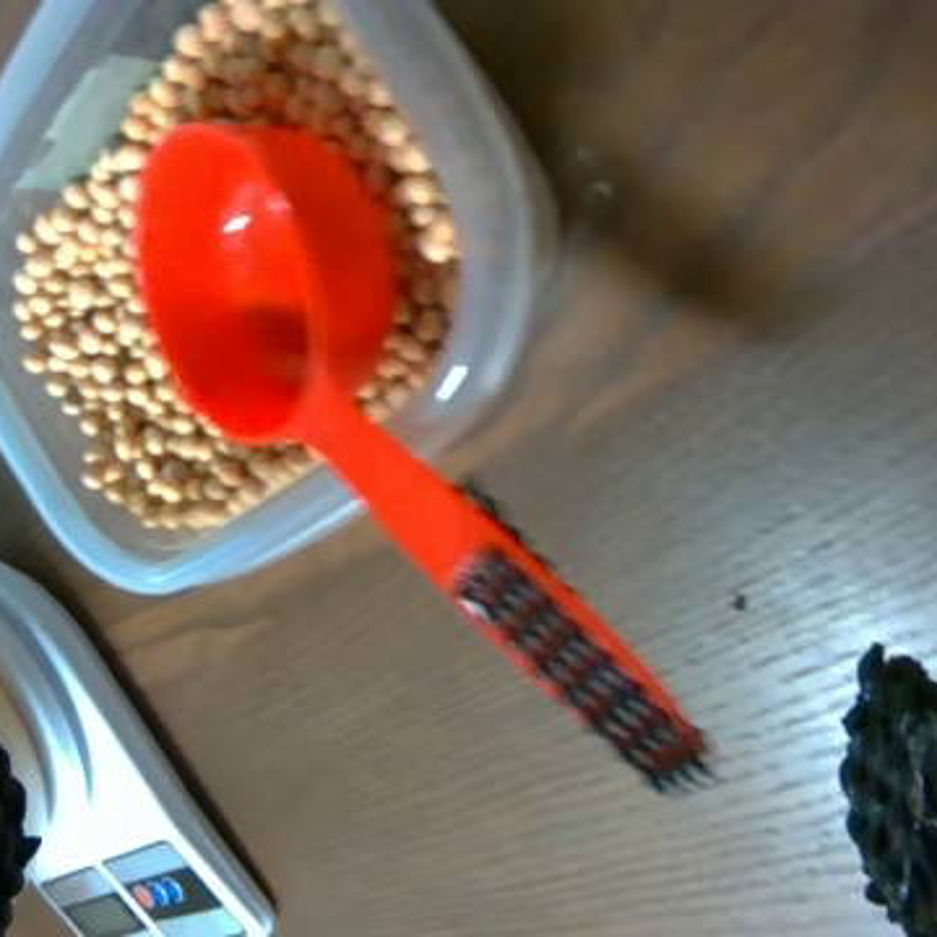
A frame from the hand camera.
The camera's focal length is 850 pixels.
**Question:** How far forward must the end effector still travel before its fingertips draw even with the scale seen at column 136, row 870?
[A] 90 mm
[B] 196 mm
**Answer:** B

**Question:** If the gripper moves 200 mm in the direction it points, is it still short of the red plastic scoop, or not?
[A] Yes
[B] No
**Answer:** B

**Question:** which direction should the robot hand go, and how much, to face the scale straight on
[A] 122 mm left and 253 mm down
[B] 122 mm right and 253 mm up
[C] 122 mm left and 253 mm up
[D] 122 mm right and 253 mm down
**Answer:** A

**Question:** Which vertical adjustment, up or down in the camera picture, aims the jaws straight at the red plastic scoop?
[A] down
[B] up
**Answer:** B

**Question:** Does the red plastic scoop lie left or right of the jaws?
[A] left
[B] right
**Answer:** A

